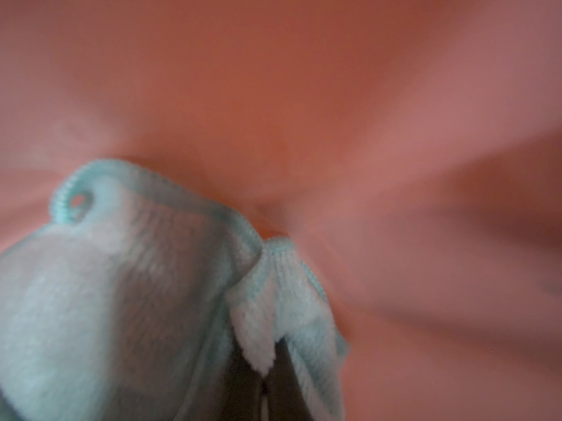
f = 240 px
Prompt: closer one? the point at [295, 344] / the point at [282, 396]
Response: Comparing the point at [295, 344] with the point at [282, 396], the nearer to the camera is the point at [282, 396].

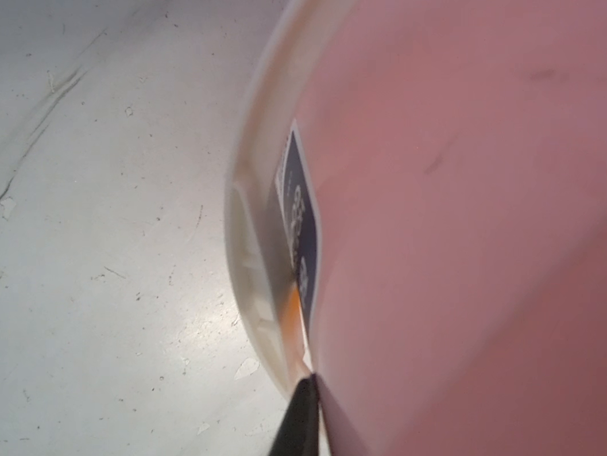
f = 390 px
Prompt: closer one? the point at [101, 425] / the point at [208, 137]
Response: Comparing the point at [101, 425] with the point at [208, 137], the nearer to the camera is the point at [208, 137].

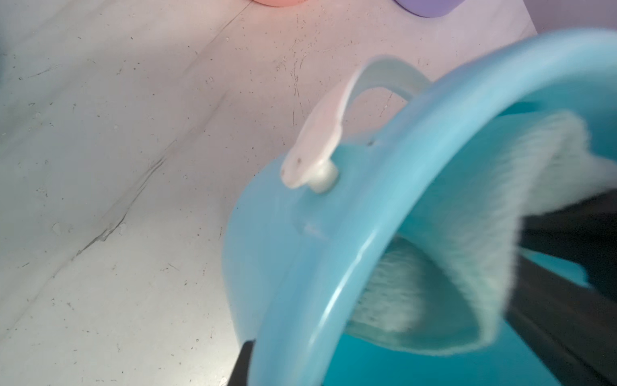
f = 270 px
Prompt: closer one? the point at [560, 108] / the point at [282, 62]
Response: Comparing the point at [560, 108] with the point at [282, 62], the nearer to the camera is the point at [560, 108].

